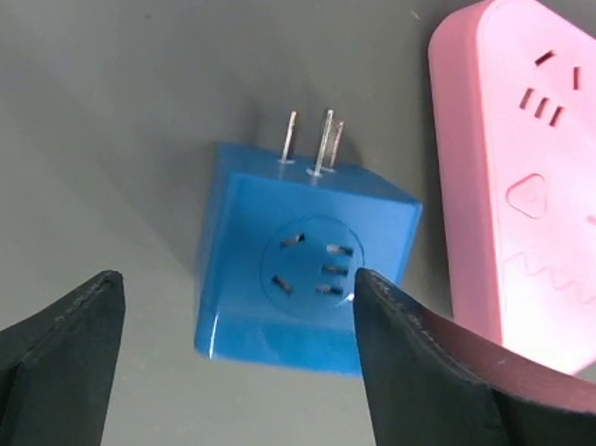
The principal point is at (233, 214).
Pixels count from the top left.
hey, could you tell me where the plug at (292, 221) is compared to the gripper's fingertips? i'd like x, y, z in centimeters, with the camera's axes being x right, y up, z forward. (1.6, 1.7, 0.4)
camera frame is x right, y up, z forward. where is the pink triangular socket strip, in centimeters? (10.5, 2.9, 17.6)
